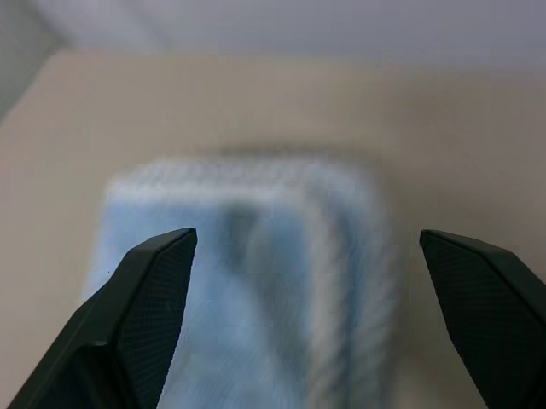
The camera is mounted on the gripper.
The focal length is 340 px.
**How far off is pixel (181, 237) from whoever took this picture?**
9.1 centimetres

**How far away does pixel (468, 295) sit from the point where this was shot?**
7.8 centimetres

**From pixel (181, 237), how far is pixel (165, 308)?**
2.1 centimetres

